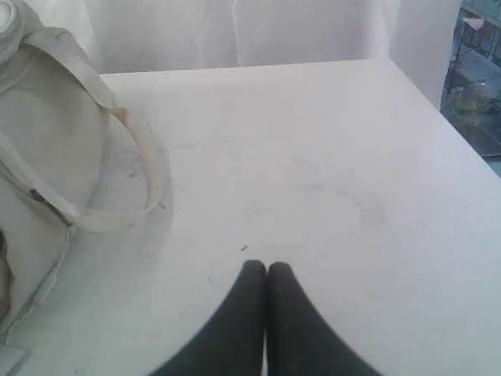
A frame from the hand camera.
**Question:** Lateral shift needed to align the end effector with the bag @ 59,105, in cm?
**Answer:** Left 17 cm.

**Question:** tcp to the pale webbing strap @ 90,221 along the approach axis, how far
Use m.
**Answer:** 0.21 m.

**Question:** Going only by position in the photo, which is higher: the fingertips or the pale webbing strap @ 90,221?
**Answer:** The pale webbing strap @ 90,221.

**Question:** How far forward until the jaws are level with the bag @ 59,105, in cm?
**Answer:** 25 cm.

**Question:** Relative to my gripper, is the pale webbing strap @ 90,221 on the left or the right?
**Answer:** Left.

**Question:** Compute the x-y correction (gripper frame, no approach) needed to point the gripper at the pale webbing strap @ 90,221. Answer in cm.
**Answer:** Left 14 cm and down 8 cm.

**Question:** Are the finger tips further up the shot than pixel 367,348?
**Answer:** Yes.

